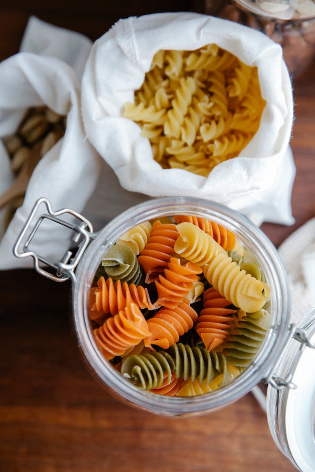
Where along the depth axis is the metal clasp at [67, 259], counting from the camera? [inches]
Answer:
13.3 inches
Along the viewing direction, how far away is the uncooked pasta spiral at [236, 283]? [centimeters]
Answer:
32.8 centimeters
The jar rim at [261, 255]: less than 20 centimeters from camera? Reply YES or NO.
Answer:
NO
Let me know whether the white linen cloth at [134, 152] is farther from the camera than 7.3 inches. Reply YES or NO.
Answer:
YES
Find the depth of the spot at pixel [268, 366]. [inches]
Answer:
13.2 inches
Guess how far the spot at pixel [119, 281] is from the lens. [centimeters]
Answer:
33.8 centimeters
